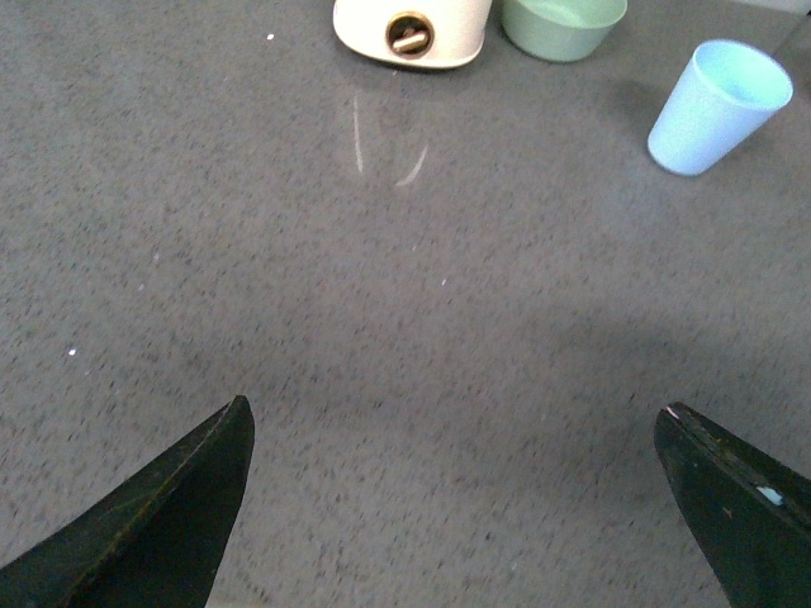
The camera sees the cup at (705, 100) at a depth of 369 millimeters.
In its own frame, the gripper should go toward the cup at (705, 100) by 213 millimeters to the right and 19 millimeters up.
